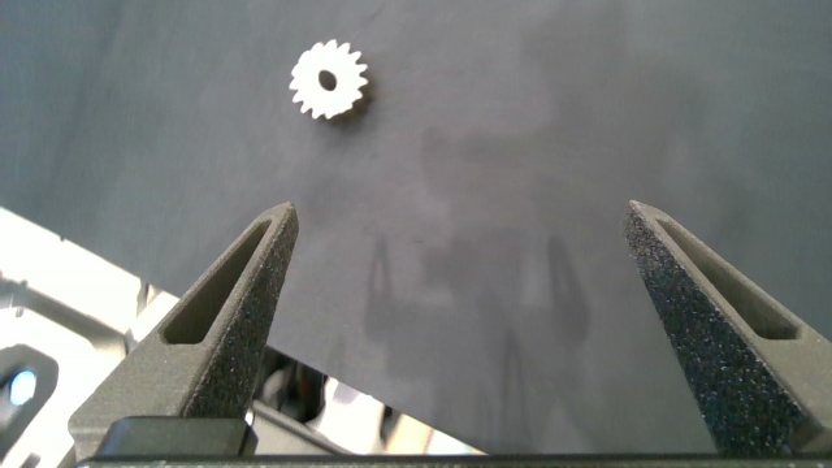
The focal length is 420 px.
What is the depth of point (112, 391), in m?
0.067
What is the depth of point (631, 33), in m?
0.245
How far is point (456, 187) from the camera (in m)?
0.259
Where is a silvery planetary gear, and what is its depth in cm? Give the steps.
Pixel: (328, 79)
Edge pixels: (301, 110), (352, 52)
Apparent size = sqrt((352 - 301)^2 + (110 - 52)^2) = 77 px
Physical size: about 4.4 cm
Depth = focal length * physical size / apparent size = 420 * 4.4 / 77 = 24.0 cm
